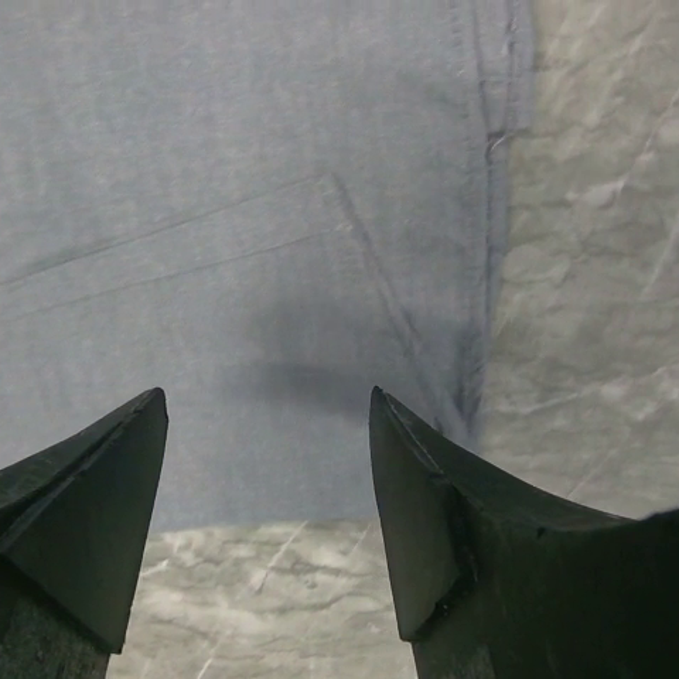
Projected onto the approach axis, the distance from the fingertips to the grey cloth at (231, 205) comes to 6.5 cm.
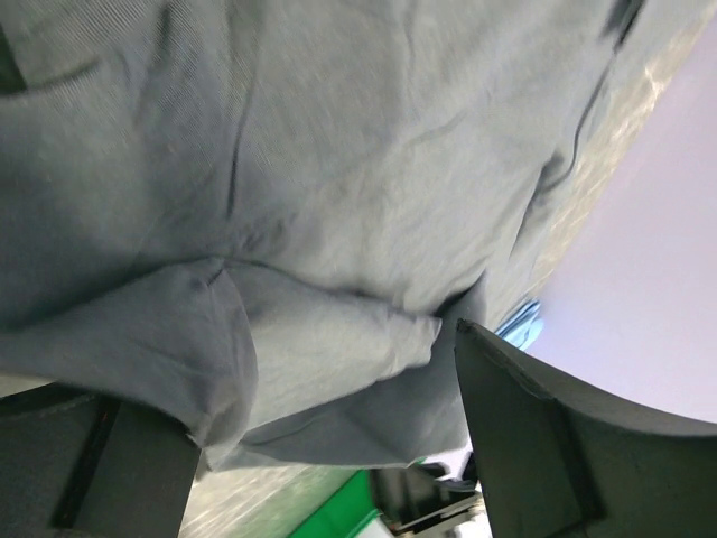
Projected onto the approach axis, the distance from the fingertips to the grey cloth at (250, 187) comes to 2.8 cm.
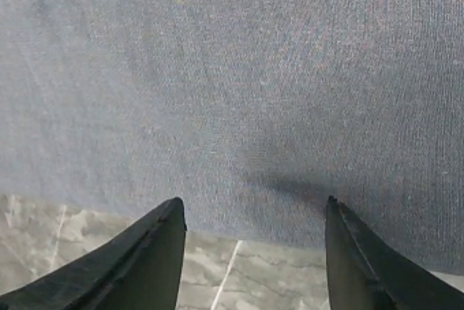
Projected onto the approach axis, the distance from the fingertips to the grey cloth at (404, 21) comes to 2.2 cm.
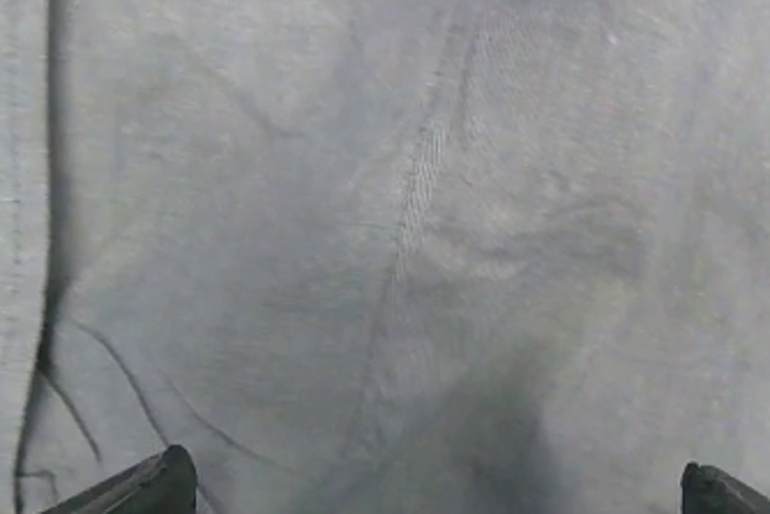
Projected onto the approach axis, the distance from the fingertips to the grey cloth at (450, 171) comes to 10.0 cm.
